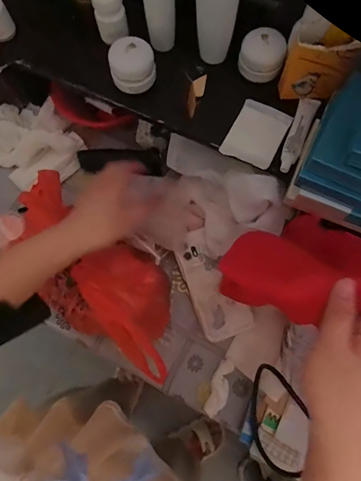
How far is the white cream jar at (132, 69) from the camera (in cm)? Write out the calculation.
Edge pixels: (132, 36), (132, 94)
Real span: about 7.9 cm
Span in the image = 94 - 36 = 58 px
Focal length: about 340 px
Depth = focal length * real span / span in the image = 340 * 7.9 / 58 = 46.3 cm
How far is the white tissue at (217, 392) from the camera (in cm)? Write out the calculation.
Edge pixels: (228, 359), (210, 418)
Real span: about 8.6 cm
Span in the image = sqrt((228 - 210)^2 + (418 - 359)^2) = 62 px
Depth = focal length * real span / span in the image = 340 * 8.6 / 62 = 47.2 cm
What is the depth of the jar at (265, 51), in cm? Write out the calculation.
Edge pixels: (262, 27), (262, 83)
Real span: about 7.6 cm
Span in the image = 83 - 27 = 56 px
Depth = focal length * real span / span in the image = 340 * 7.6 / 56 = 46.1 cm
